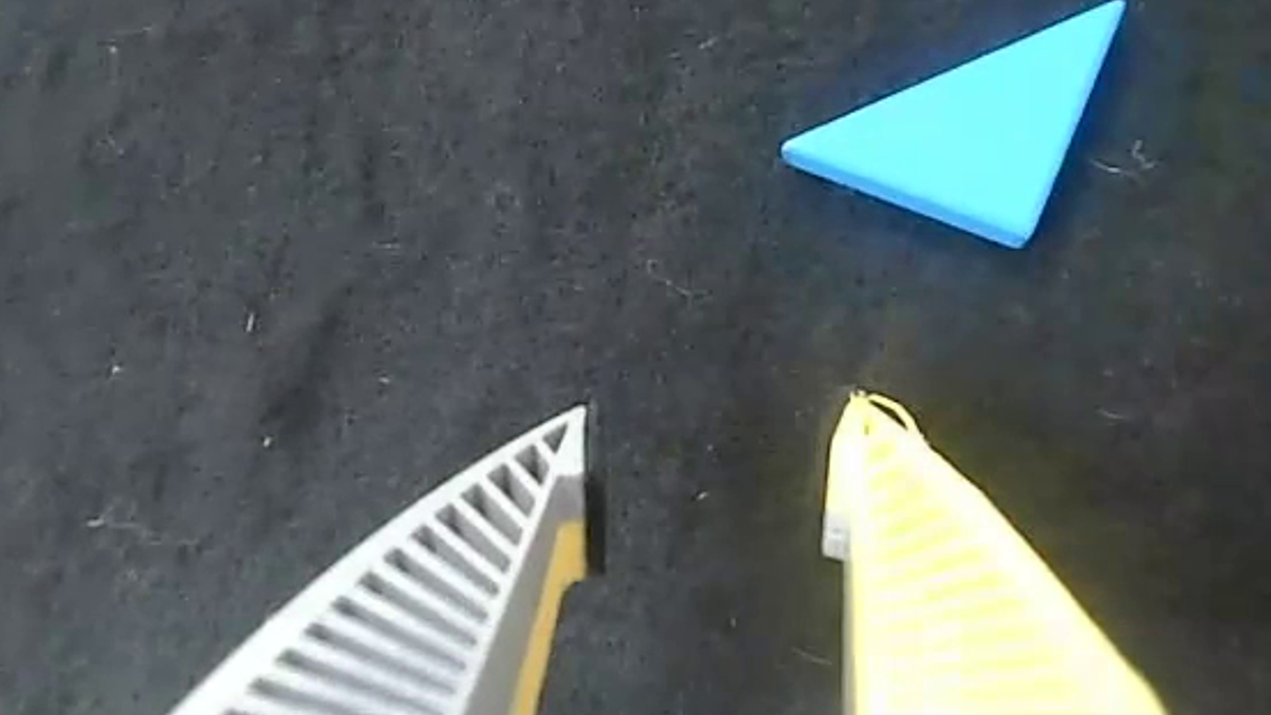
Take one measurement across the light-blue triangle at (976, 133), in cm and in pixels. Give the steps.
Physical span ≈ 2.5 cm
Endpoints: (949, 70), (1024, 243)
Apparent span = √((1024 − 949)² + (243 − 70)²) = 189 px
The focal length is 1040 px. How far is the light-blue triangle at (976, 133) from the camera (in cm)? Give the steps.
Distance = focal length × physical span / apparent span = 1040 × 2.5 / 189 = 13.8 cm
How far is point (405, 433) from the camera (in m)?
0.152
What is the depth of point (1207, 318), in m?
0.131
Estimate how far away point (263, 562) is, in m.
0.154
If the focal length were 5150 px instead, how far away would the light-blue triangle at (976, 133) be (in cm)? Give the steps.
Distance = focal length × physical span / apparent span = 5150 × 2.5 / 189 = 68.1 cm
